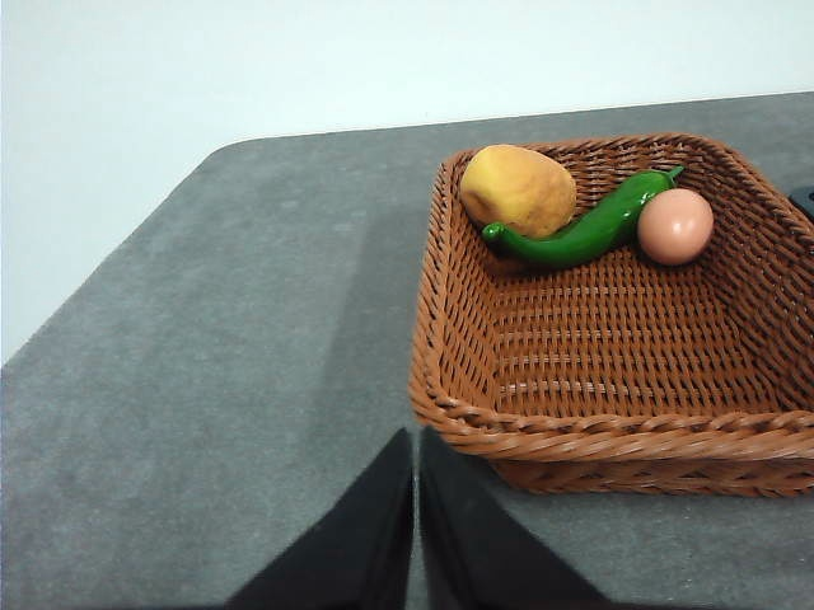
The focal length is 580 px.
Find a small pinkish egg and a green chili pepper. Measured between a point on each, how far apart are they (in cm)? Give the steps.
Small pinkish egg: at (673, 226), depth ≈ 34.5 cm
Green chili pepper: at (586, 229), depth ≈ 36.8 cm
Gap in the image plane ≈ 4.4 cm
Depth gap = 36.8 − 34.5 = 2.3 cm
Straight-line distance = √(gap in the image plane² + depth gap²) = √(4.4² + 2.3²) = 5.0 cm
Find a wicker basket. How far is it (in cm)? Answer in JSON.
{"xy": [571, 439], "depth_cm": 19.4}
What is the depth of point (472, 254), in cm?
34.8
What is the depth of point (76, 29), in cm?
65.3
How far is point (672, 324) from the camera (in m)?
0.321
